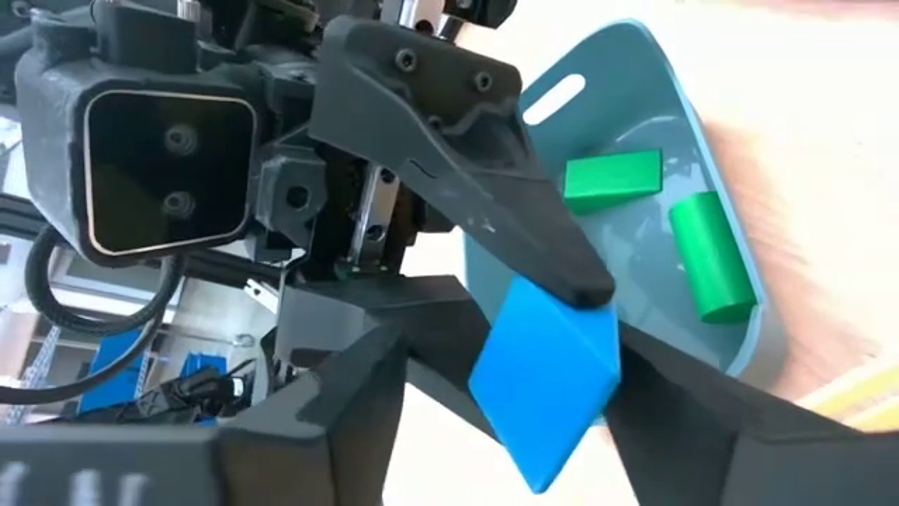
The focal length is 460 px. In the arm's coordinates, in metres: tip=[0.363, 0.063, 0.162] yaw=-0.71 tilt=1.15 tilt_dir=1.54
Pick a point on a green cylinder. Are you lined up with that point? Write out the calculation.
Green cylinder: at (700, 226)
Spot straight below the gripper: (788, 392)
Error right in the image ≈ -0.008 m
Error up in the image ≈ 0.077 m
Image right, in the arm's axes = (cos(yaw), sin(yaw)) = (cos(-0.71), sin(-0.71)) = (0.758, -0.652)
Image up, in the arm's axes = (-sin(yaw), cos(yaw)) = (0.652, 0.758)
Move = error right × image right + error up × image up = -0.008 × (0.758, -0.652) + 0.077 × (0.652, 0.758) = (0.044, 0.064) m
Target = tip + move = (0.363, 0.063) + (0.044, 0.064) = (0.407, 0.127) m
Distance to move = √(0.044² + 0.064²) = 0.078 m
Lined up (within 0.02 m)? 0.078 ≥ 0.02, so no
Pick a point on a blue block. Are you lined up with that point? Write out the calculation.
Blue block: at (544, 380)
Spot straight below the gripper: (788, 392)
Error right in the image ≈ 0.025 m (as if seen from straight overhead; perspective puts the point's pixel left of the landing spot)
Error up in the image ≈ -0.015 m (as if seen from straight overhead; perspective puts the point's pixel above the landing spot)
Image right, in the arm's axes = (cos(yaw), sin(yaw)) = (cos(-0.71), sin(-0.71)) = (0.758, -0.652)
Image up, in the arm's axes = (-sin(yaw), cos(yaw)) = (0.652, 0.758)
Move = error right × image right + error up × image up = 0.025 × (0.758, -0.652) + (-0.015) × (0.652, 0.758) = (0.009, -0.028) m
Target = tip + move = (0.363, 0.063) + (0.009, -0.028) = (0.372, 0.035) m
Distance to move = √(0.009² + (-0.028)²) = 0.029 m
Lined up (within 0.02 m)? 0.029 ≥ 0.02, so no
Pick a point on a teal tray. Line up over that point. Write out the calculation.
Teal tray: at (628, 113)
Spot straight below the gripper: (788, 392)
Error right in the image ≈ -0.035 m
Error up in the image ≈ 0.171 m
Image right, in the arm's axes = (cos(yaw), sin(yaw)) = (cos(-0.71), sin(-0.71)) = (0.758, -0.652)
Image up, in the arm's axes = (-sin(yaw), cos(yaw)) = (0.652, 0.758)
Move = error right × image right + error up × image up = -0.035 × (0.758, -0.652) + 0.171 × (0.652, 0.758) = (0.085, 0.152) m
Target = tip + move = (0.363, 0.063) + (0.085, 0.152) = (0.448, 0.215) m
Distance to move = √(0.085² + 0.152²) = 0.174 m
Lined up before the move (within 0.02 m)? 0.174 ≥ 0.02, so no
